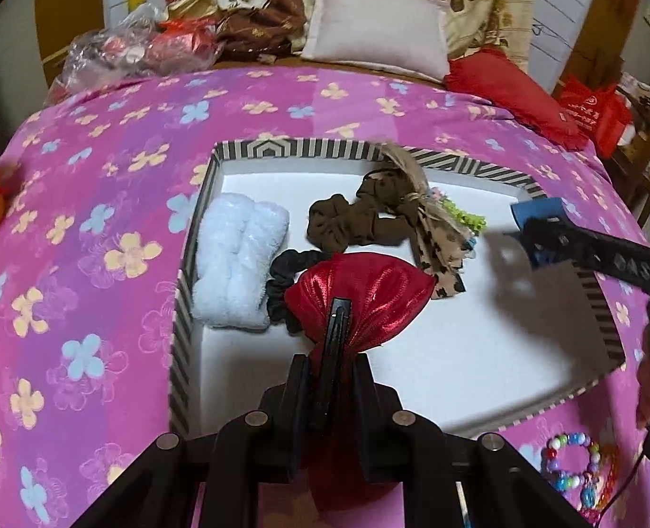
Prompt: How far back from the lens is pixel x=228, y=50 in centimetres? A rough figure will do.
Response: ~54 cm

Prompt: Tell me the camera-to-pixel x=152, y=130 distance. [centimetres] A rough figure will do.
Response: ~29 cm

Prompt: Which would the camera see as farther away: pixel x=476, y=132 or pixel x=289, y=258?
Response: pixel x=476, y=132

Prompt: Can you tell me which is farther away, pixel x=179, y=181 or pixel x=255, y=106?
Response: pixel x=255, y=106

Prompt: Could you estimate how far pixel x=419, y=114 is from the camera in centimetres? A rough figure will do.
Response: ~34 cm

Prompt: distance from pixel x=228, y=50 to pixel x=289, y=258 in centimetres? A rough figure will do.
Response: ~68 cm

